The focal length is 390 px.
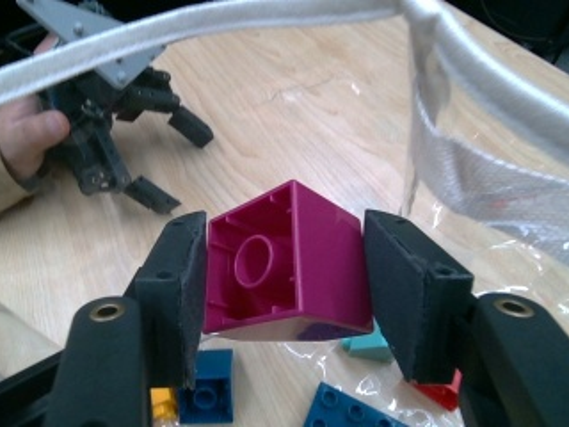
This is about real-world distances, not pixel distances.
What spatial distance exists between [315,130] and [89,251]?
0.229m

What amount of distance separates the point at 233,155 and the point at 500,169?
10.21 inches

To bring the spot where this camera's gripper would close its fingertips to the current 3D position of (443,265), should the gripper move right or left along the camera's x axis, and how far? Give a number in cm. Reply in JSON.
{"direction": "right", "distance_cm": 3.1}

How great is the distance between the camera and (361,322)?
0.316 ft

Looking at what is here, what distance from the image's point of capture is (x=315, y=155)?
1.172ft

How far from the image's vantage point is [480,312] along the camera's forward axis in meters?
0.067

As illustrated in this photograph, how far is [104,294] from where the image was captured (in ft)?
0.900

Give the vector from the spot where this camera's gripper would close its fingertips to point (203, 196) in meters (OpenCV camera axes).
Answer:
(-0.069, -0.021, 0.217)

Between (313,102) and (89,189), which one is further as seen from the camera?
(313,102)

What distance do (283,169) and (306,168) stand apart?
21mm

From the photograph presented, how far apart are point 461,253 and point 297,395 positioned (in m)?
0.162

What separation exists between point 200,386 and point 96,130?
0.193m

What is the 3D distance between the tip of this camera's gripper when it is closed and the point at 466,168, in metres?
0.068

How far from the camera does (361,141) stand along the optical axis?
36.8 cm

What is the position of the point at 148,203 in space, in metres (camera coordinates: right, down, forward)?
(-0.107, -0.008, 0.296)

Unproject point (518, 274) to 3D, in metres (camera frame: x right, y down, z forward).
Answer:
(0.168, 0.044, 0.294)

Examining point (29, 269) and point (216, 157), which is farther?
point (216, 157)

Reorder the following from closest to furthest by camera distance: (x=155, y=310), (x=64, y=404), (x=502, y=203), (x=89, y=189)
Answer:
(x=64, y=404) < (x=155, y=310) < (x=502, y=203) < (x=89, y=189)

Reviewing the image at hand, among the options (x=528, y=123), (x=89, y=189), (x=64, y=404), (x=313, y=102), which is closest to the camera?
(x=64, y=404)

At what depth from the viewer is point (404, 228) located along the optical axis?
0.307 feet

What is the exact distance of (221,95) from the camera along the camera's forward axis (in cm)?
40.6

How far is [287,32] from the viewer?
1.554ft

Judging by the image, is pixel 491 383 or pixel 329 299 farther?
pixel 329 299

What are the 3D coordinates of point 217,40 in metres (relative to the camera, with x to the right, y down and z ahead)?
(-0.081, -0.211, 0.463)

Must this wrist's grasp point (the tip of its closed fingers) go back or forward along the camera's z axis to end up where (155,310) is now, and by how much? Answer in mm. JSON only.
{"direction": "back", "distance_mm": 43}

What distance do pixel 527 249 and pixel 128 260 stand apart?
303 millimetres

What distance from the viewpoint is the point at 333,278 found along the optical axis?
92mm
